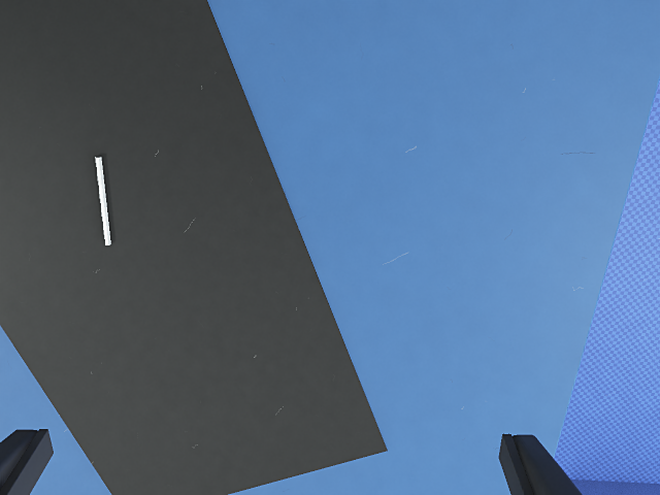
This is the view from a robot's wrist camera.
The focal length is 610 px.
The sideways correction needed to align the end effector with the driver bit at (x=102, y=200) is 0.14 m left.
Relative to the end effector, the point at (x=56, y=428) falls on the left.
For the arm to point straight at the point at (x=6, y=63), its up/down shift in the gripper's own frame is 0.04 m up.
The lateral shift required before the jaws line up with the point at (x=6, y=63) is 0.18 m left.
